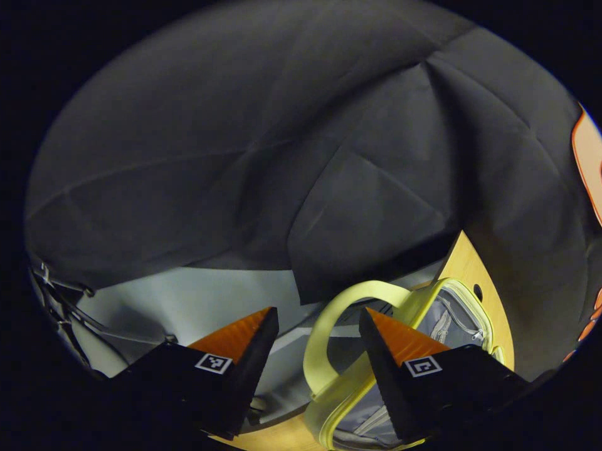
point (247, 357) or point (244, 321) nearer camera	point (247, 357)
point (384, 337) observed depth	98 millimetres
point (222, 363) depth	67 millimetres
